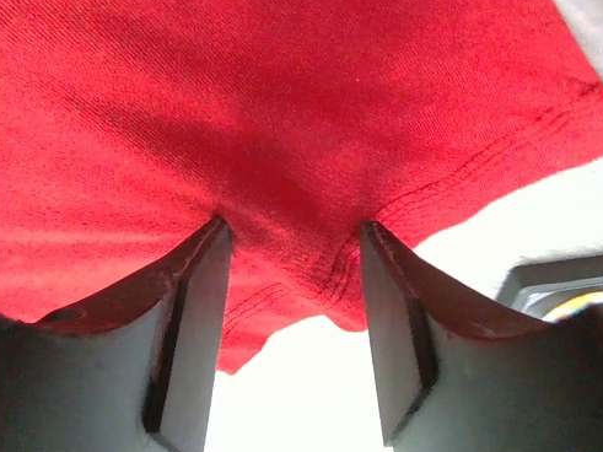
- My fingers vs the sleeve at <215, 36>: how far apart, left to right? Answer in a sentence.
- Measured sideways from the fingers, the position of the sleeve at <215, 36> is 16 millimeters left.
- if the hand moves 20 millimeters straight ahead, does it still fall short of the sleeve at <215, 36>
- no
